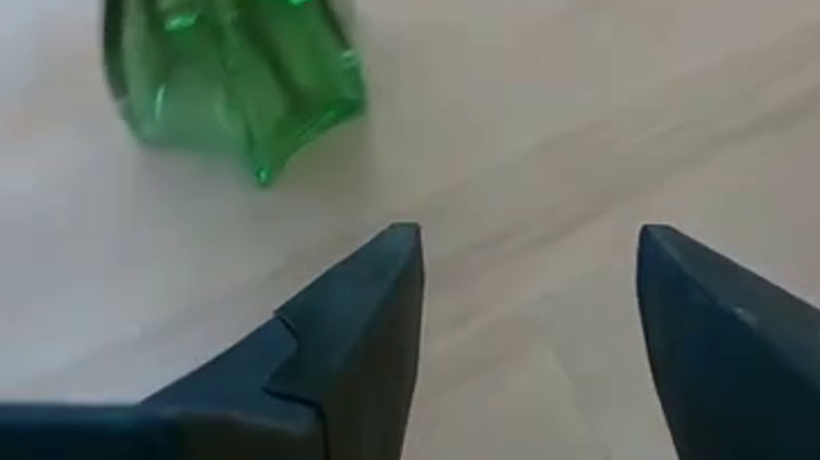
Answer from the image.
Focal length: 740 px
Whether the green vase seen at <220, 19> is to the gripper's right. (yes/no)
No

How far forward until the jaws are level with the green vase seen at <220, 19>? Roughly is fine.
0.06 metres

